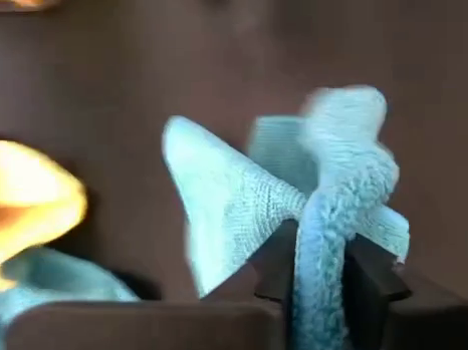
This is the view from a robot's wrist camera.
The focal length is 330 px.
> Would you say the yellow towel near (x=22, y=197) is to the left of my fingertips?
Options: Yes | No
Yes
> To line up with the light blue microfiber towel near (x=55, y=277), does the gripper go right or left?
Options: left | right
left
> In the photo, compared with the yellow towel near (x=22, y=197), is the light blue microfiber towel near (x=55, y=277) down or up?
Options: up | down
down
